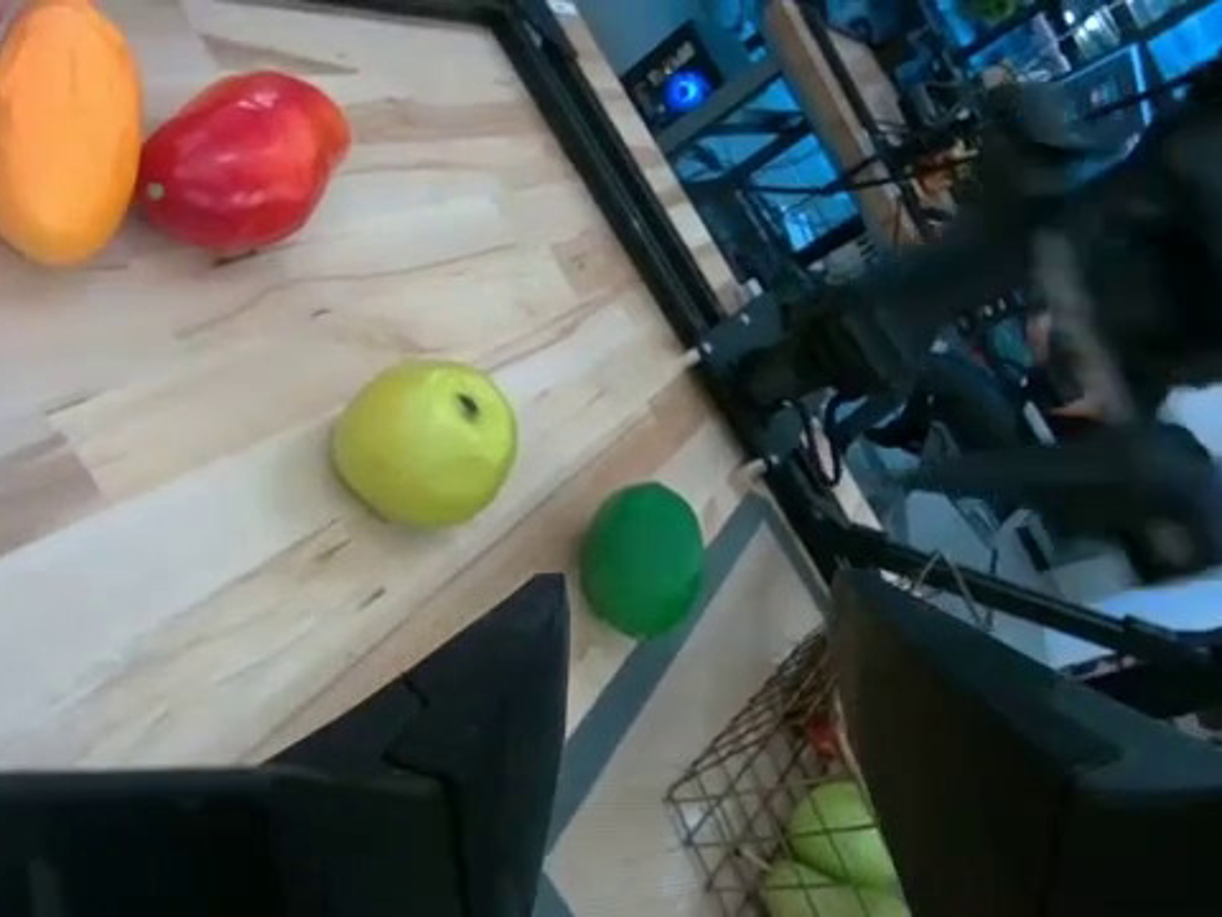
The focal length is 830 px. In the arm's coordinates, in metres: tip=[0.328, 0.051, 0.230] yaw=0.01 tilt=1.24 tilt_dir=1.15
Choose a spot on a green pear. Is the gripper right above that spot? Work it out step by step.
Green pear: at (787, 877)
Spot straight below the gripper: (3, 885)
Gap right in the picture ~ 0.375 m
Gap up in the picture ~ 0.063 m
Picture right, in the arm's axes = (cos(yaw), sin(yaw)) = (cos(0.01), sin(0.01)) = (1.000, 0.010)
Picture up, in the arm's axes = (-sin(yaw), cos(yaw)) = (-0.010, 1.000)
Move = gap right * picture right + gap up * picture up = 0.375 * (1.000, 0.010) + 0.063 * (-0.010, 1.000) = (0.374, 0.067) m
Goal = tip + move = (0.328, 0.051) + (0.374, 0.067) = (0.702, 0.118) m
Length of the move = sqrt(0.374**2 + 0.067**2) = 0.380 m
Lined up (within 0.02 m)? 0.380 >= 0.02, so no
